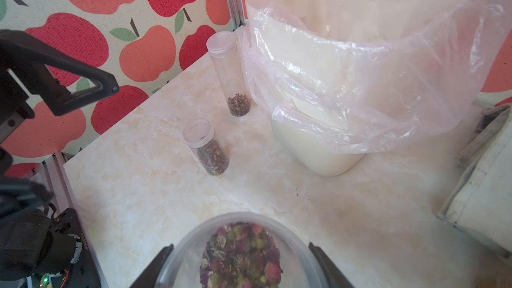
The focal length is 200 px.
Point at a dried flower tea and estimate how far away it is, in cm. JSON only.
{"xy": [238, 103], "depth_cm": 48.0}
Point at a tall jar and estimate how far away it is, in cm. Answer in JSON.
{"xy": [223, 46], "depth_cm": 37.0}
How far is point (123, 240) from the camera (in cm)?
40.0
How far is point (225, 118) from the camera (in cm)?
51.7
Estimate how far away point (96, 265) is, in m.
0.39
